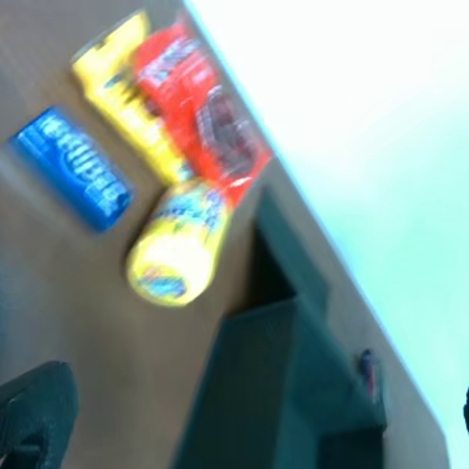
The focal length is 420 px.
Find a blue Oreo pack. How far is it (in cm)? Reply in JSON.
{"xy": [54, 143], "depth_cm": 25.2}
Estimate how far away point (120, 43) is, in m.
0.350
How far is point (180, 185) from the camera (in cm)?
33.3
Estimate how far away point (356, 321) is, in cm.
71.9
